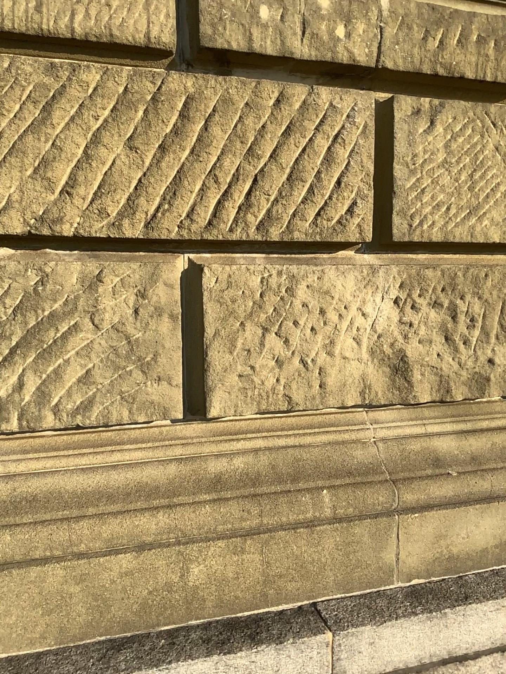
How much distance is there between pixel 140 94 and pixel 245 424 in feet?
3.21

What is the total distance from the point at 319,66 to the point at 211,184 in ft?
1.66

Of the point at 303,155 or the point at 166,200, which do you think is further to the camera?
the point at 303,155

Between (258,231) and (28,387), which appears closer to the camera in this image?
(28,387)

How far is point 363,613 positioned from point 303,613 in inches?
6.8

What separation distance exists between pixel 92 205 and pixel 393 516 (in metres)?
1.23

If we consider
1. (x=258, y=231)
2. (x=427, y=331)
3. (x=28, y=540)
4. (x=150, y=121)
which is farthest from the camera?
(x=427, y=331)

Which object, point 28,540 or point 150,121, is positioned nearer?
point 28,540

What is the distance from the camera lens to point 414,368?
1.78 metres

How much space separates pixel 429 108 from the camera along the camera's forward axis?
1.74 meters

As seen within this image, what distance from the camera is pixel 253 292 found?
161cm

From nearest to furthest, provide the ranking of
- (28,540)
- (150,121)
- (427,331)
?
(28,540)
(150,121)
(427,331)

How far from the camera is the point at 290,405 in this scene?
5.48ft

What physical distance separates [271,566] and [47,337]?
87cm

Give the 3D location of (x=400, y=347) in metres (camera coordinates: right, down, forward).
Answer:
(0.47, 0.06, 1.76)

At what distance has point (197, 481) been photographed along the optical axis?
5.19ft

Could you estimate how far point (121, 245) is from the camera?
1.50 meters

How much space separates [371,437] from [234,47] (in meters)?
1.23

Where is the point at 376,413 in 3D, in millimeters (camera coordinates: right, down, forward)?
(413, 277, 1851)

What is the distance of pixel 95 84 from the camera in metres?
1.45

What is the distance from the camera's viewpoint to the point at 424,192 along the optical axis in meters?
1.74

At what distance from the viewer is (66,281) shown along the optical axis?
4.78 ft

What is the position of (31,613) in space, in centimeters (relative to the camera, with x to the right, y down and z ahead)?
(-54, 70, 138)
